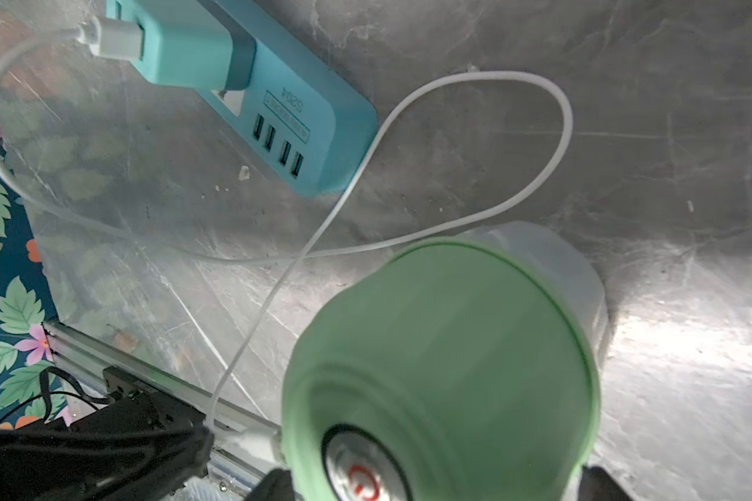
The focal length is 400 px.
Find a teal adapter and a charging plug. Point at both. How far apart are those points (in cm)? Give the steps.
Teal adapter: at (296, 111), depth ≈ 19.4 cm
Charging plug: at (196, 46), depth ≈ 17.6 cm
Difference across the image ≈ 4.3 cm
Depth difference = 19.4 − 17.6 = 1.8 cm
Total distance = √(difference across the image² + depth difference²) = √(4.3² + 1.8²) = 4.7 cm
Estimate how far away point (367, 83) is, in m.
0.20
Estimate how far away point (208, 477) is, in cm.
41.7
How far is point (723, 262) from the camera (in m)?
0.14
